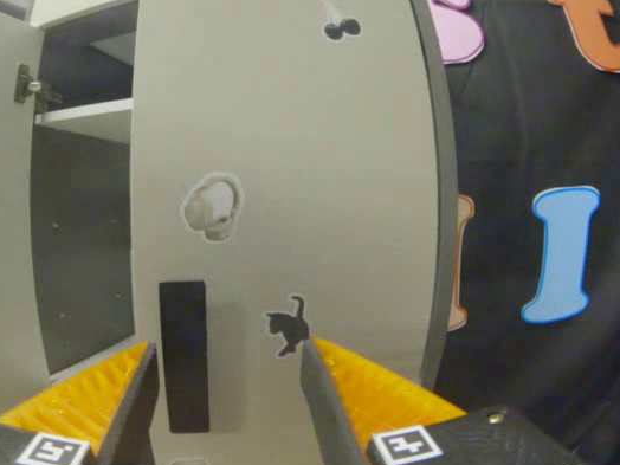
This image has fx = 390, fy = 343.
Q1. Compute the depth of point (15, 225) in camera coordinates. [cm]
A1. 38.2 centimeters

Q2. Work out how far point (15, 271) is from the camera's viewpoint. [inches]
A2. 15.1 inches

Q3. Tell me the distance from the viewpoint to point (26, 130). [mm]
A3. 382 millimeters

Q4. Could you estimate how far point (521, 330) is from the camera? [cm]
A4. 64.7 centimeters

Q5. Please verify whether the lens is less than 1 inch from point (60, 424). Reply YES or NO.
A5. NO

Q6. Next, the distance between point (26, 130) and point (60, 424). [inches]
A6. 18.9 inches

